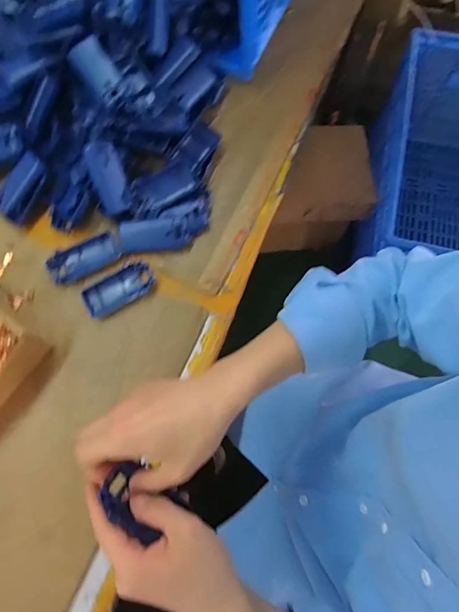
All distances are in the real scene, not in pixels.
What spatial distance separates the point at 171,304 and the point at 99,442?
228mm

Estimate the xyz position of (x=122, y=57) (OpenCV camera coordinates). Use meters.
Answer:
(-0.145, -0.338, 0.507)

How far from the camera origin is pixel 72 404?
478mm

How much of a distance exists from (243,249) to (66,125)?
296 mm

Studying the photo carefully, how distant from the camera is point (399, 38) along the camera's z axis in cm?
103.8

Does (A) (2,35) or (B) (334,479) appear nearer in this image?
(B) (334,479)

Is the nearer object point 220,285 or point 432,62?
point 220,285

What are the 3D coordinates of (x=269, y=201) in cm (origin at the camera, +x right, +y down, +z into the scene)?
(5.9, -15.4, 54.9)

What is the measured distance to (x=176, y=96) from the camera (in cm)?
55.2

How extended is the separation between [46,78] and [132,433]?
0.48m

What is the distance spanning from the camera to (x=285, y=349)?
0.33 m

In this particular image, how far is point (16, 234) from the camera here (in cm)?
55.1

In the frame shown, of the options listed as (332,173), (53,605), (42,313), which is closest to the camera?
(53,605)

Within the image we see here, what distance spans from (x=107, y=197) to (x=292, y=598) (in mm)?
578

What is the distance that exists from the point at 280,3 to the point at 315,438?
0.66m

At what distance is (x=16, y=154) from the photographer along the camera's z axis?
1.711 ft

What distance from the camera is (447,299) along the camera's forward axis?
29.3 cm

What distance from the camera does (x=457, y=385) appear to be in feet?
0.92

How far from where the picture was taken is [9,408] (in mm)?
484

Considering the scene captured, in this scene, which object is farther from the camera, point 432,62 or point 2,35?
point 432,62

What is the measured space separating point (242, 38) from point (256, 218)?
0.831 ft

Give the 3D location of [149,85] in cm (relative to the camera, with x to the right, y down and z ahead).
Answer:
(-10.7, -29.5, 50.0)

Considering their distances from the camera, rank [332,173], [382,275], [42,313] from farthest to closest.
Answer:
[332,173], [42,313], [382,275]
